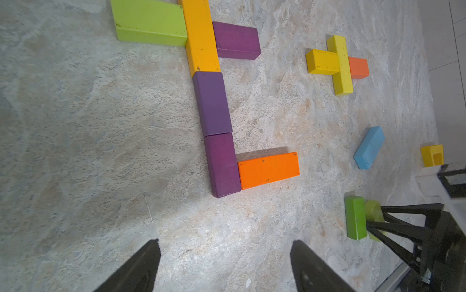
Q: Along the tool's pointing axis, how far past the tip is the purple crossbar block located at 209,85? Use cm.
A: ~10.9cm
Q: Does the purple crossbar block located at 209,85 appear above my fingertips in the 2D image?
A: Yes
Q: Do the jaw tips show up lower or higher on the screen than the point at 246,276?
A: Higher
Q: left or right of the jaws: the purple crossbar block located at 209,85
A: Left
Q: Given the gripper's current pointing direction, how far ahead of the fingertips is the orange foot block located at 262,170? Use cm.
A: ~9.1cm
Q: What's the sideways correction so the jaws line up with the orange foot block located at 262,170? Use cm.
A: Right 4.0cm
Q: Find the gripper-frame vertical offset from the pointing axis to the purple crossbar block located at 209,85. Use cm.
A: Up 7.1cm
